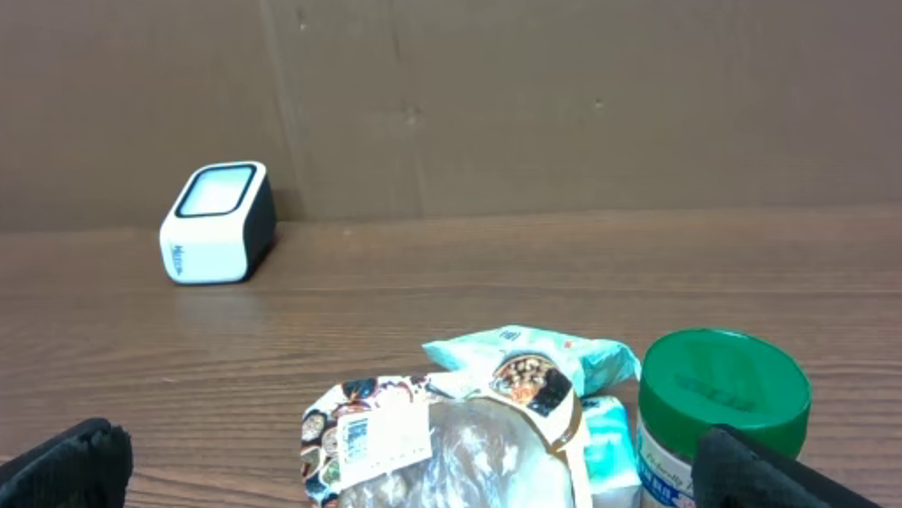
- Give me the range from the camera to the white barcode label located at (382, 435).
- I'd say 278 mm.
- I need the actual distance from the teal packet located at (596, 361) to the white barcode label located at (382, 435), not the on-screen one.
- Best guess: 124 mm.
- Could you tell me how long the white barcode label located at (382, 435) is in the real world?
- Around 47 mm, longest side.
- Which lies at a shorter distance from the camera: the teal packet located at (596, 361) or the jar?
- The jar is closest.
